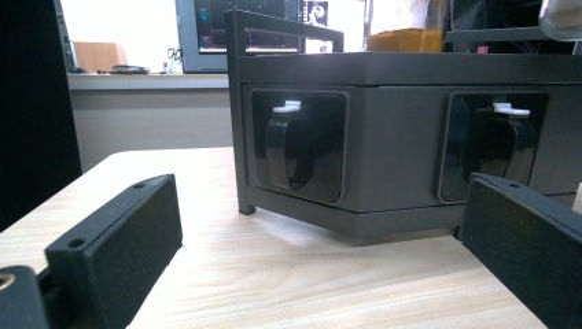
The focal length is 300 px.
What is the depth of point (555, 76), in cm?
26.9
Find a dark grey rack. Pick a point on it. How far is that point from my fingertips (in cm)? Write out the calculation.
Where the fingertips would meet: pixel (316, 184), depth ≈ 11.4 cm
Dark grey rack: pixel (412, 158), depth ≈ 26.5 cm
Ahead = object depth − fingertip depth = 26.5 − 11.4 = 15.1 cm
Right of the fingertips ≈ 9.8 cm
Down from the fingertips ≈ -1.4 cm
Straight-line distance = √(ahead² + right² + down²) = √(15.1² + 9.8² + (-1.4)²) = 18.1 cm
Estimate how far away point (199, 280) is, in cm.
23.8
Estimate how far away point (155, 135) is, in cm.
153.2
